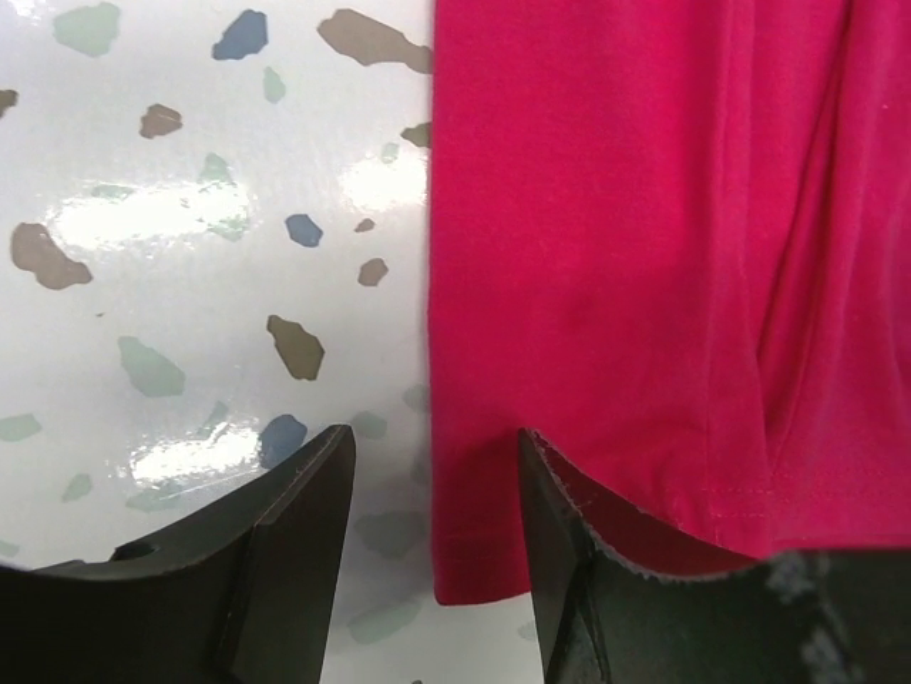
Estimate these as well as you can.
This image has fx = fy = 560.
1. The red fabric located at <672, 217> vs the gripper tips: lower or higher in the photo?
higher
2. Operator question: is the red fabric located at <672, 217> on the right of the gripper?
yes
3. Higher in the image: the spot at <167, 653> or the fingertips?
the fingertips
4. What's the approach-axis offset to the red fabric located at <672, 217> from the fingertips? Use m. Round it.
0.05 m
